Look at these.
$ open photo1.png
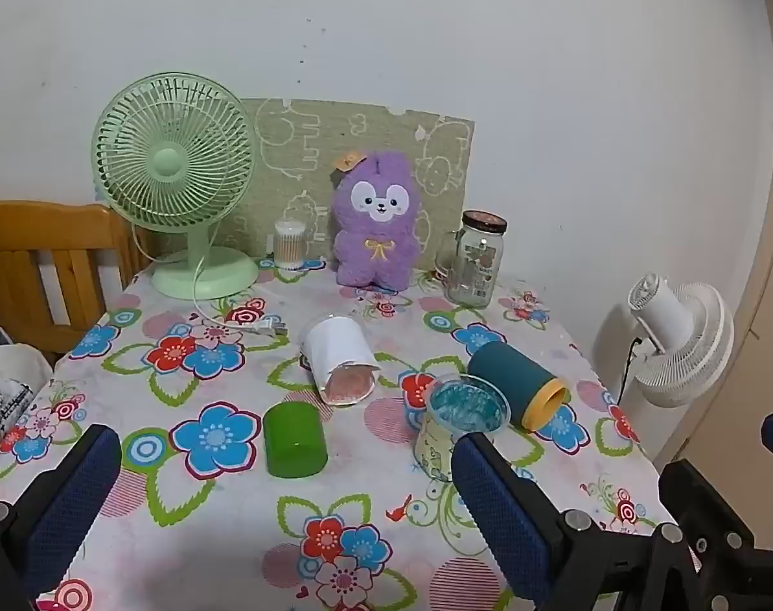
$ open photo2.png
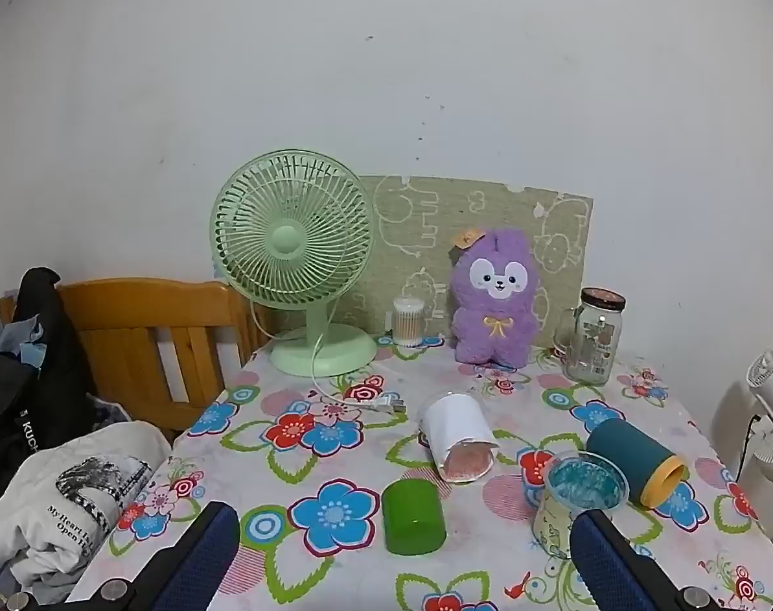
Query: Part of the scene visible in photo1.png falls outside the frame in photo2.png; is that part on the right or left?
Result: Right.
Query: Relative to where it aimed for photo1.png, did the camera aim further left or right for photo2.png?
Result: Left.
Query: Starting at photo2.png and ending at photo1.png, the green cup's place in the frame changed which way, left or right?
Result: Left.
